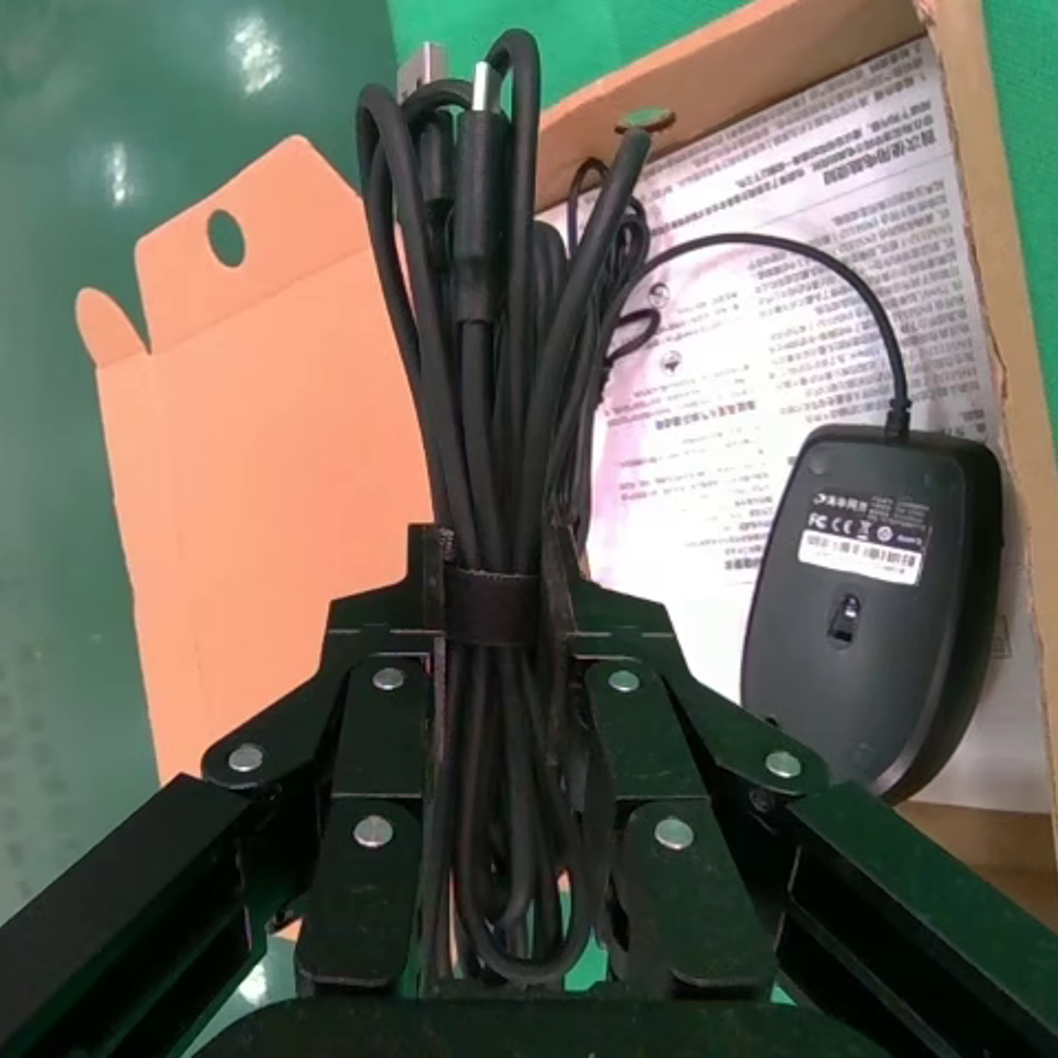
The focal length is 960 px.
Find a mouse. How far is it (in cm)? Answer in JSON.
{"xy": [869, 598], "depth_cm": 26.0}
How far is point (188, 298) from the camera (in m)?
0.439
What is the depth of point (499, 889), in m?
0.156
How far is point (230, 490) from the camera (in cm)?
43.3
